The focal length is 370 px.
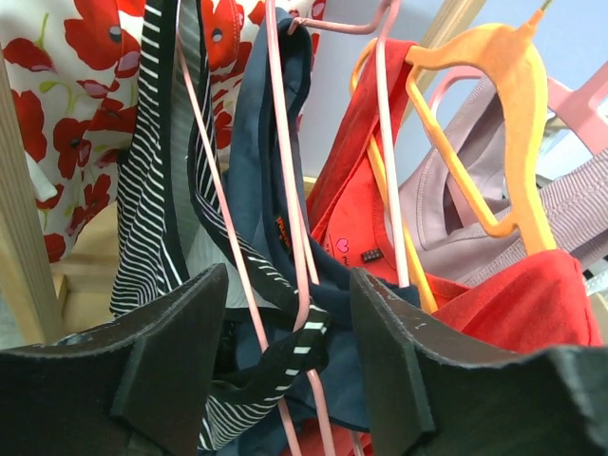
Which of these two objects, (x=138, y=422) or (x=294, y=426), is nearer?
(x=138, y=422)

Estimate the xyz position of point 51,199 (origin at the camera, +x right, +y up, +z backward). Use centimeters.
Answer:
(-19.7, 2.5, -28.9)

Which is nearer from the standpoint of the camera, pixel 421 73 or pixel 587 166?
pixel 587 166

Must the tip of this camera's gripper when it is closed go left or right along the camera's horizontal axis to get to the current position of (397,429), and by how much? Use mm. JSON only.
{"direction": "right", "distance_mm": 25}

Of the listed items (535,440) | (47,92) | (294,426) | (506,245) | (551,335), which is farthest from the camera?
(47,92)

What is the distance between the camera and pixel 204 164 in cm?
26.9

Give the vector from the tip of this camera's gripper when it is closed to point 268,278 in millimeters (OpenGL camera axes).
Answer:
(-13, -9, -56)

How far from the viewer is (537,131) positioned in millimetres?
163

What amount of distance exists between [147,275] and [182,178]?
0.383 feet

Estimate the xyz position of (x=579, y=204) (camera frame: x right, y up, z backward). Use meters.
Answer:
(0.146, 0.014, -0.194)

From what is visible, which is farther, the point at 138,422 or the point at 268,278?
the point at 268,278

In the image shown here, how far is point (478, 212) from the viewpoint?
0.182 metres

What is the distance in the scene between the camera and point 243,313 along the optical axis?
0.796 ft

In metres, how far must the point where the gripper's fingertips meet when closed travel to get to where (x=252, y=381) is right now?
0.055

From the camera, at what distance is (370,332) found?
105 mm

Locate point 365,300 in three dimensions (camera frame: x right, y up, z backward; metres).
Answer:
(0.019, -0.021, -0.114)

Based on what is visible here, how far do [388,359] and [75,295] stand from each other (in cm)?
51.8

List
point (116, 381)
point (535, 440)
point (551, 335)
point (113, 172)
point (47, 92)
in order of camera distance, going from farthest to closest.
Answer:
point (113, 172), point (47, 92), point (551, 335), point (116, 381), point (535, 440)

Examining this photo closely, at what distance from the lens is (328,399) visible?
0.505ft

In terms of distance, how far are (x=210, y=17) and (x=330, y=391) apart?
0.960 ft

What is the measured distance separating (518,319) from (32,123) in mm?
312

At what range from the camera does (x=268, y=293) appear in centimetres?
19.5

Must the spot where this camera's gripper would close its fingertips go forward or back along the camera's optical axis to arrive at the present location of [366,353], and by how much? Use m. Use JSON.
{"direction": "back", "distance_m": 0.038}

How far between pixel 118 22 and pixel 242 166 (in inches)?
5.04

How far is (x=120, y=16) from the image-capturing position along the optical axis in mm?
243

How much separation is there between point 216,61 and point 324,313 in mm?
250

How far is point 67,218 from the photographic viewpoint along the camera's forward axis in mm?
322
